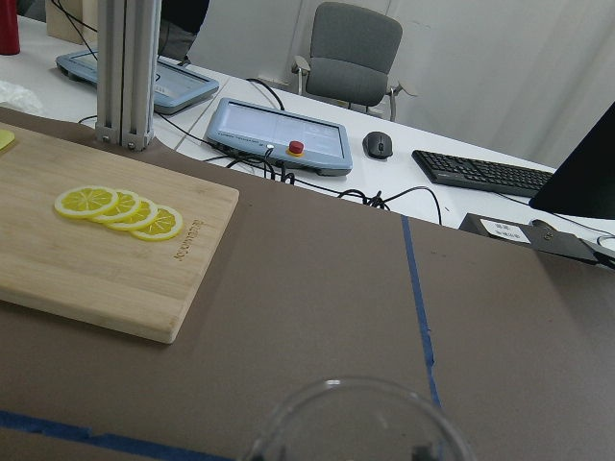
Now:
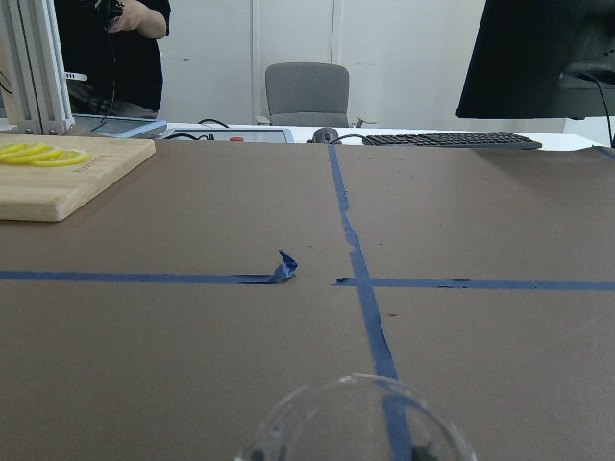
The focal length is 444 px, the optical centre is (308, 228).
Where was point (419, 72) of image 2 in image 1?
[473, 47]
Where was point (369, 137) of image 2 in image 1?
[420, 153]
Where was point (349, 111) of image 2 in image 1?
[391, 72]
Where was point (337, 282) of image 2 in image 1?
out of view
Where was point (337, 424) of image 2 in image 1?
out of view
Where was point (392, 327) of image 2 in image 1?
out of view
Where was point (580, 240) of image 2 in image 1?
out of view
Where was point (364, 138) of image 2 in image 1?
[415, 153]
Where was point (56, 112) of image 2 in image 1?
[139, 124]
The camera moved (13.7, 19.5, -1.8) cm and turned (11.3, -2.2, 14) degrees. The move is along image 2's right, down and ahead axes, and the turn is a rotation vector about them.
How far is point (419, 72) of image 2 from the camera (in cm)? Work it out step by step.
Same point in image 1: (473, 47)
Lens distortion: small
Corrected for the turn = (473, 47) rotated by (-11.3, 2.2, -14) degrees = (445, 106)
Shift in y = 106 − 72 = 34 px
Pixels from centre = 106 − 228 = -122 px
Depth = (focal length × move down − pixels from centre × move ahead) / shift = (444 × 19.5 − (-122) × (-1.8)) / 34 = (8658 − 219.6) / 34 = 8438.4 / 34 = 248.2 cm
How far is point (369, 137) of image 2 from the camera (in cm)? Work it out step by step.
Same point in image 1: (420, 153)
Lens distortion: small
Corrected for the turn = (420, 153) rotated by (-11.3, 2.2, -14) degrees = (425, 214)
Shift in y = 214 − 137 = 77 px
Pixels from centre = 214 − 228 = -14 px
Depth = (focal length × move down − pixels from centre × move ahead) / shift = (444 × 19.5 − (-14) × (-1.8)) / 77 = (8658 − 25.2) / 77 = 8632.8 / 77 = 112.1 cm
